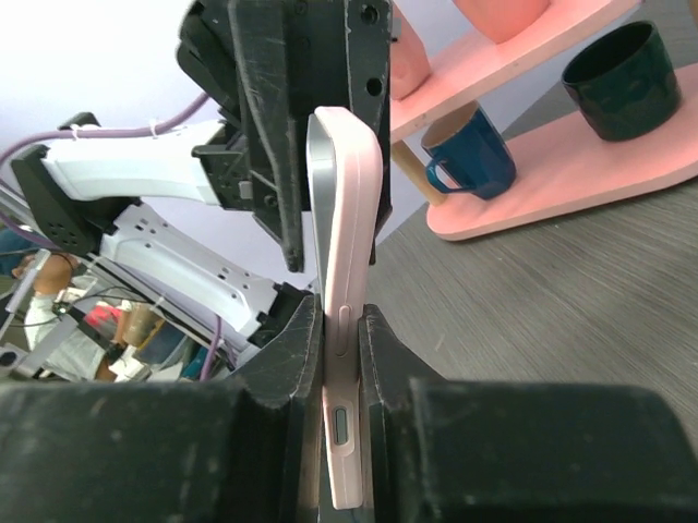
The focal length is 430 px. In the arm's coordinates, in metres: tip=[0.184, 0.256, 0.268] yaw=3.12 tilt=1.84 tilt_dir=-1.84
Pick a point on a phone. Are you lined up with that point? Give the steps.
Phone: pixel (357, 157)
Where the gripper would land, going straight down: below the picture
Error right in the picture ≈ 0.040 m
Error up in the picture ≈ -0.010 m, after correcting for the viewing angle (in raw pixels, the point is above the landing spot)
Picture right, in the arm's axes = (cos(yaw), sin(yaw)) = (cos(3.12), sin(3.12)) = (-1.000, 0.022)
Picture up, in the arm's axes = (-sin(yaw), cos(yaw)) = (-0.022, -1.000)
Move = error right × picture right + error up × picture up = 0.040 × (-1.000, 0.022) + (-0.010) × (-0.022, -1.000) = (-0.040, 0.011) m
Target = tip + move = (0.184, 0.256) + (-0.040, 0.011) = (0.144, 0.267) m
Distance to move = √((-0.040)² + 0.011²) = 0.041 m
Lined up (within 0.02 m)? 0.041 ≥ 0.02, so no
